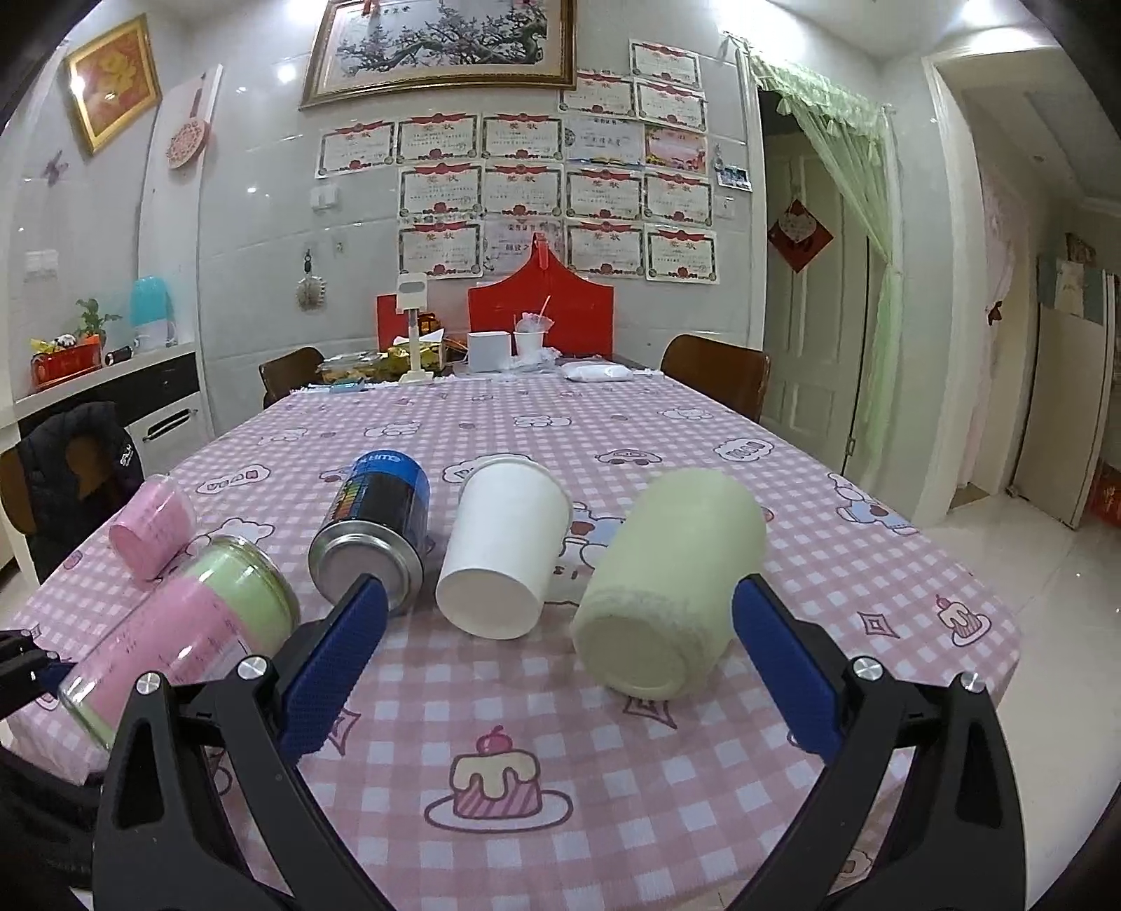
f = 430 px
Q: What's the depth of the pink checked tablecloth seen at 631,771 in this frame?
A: 13.7 centimetres.
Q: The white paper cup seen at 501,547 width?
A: Probably around 5.6 centimetres.
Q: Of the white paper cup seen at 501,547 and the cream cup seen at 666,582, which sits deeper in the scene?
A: The white paper cup, by depth.
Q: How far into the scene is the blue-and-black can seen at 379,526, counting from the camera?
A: About 20.2 centimetres from the camera.
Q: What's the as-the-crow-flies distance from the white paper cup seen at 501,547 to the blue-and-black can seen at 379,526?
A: 6.3 centimetres
